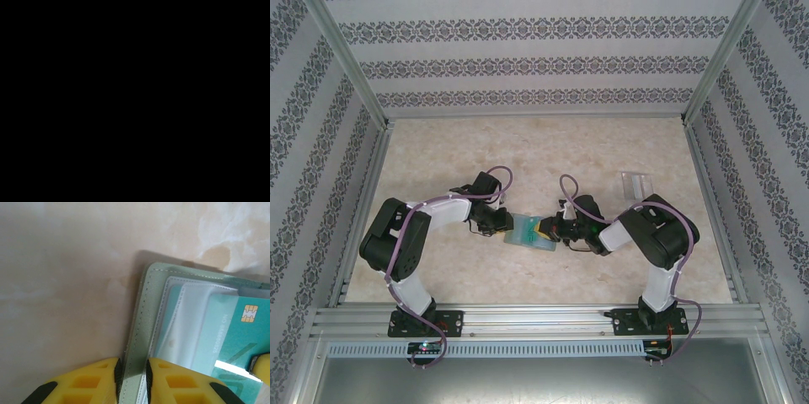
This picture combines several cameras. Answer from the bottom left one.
Operator: How far should the hand move laterally to line up with the teal credit card located at x=236, y=333? [inches]
Robot: right: 2.6
Operator: Project the fingertip-to-teal credit card located at x=236, y=333 vector onto the approach axis: how long is it? [inches] Leave out the unit.
Robot: 0.7
